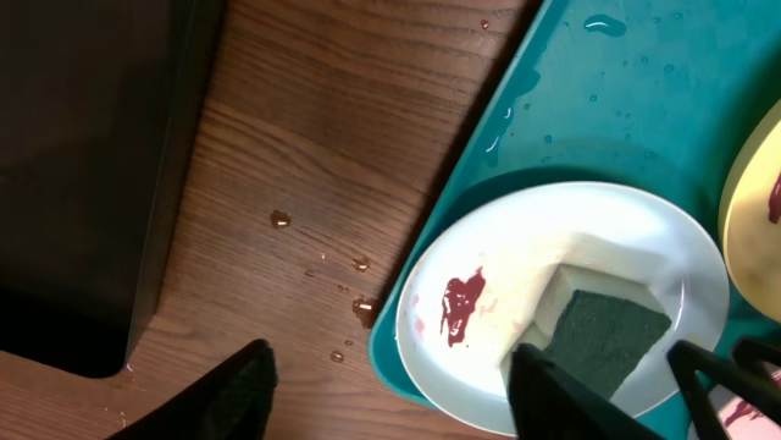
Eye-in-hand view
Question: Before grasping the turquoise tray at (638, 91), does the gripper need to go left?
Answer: Nope.

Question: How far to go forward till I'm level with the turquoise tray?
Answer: 13.2cm.

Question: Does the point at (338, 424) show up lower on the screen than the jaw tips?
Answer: Yep.

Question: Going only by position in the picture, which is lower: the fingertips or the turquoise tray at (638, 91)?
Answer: The fingertips.

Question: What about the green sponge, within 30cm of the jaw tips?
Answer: Yep.

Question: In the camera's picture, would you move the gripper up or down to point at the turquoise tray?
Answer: Up.

